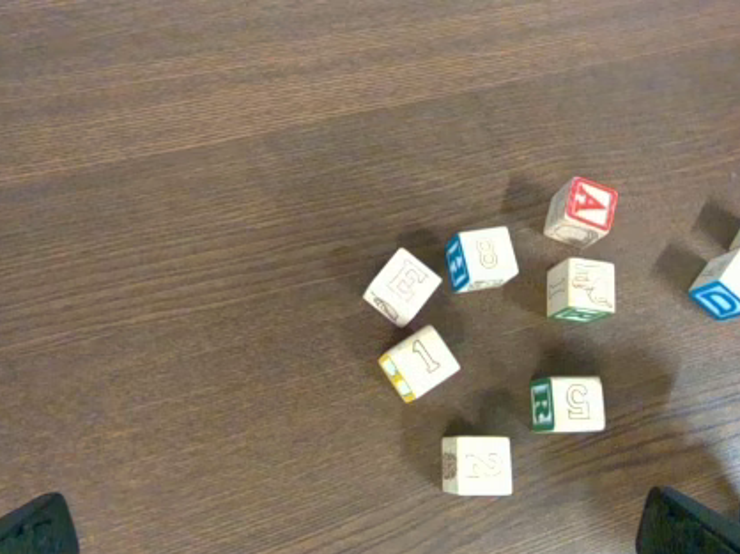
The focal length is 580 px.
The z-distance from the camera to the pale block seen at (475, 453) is 30.7 cm.
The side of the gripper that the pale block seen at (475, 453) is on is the right.
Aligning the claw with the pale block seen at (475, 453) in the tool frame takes 6.2 cm to the right and 12.7 cm down.
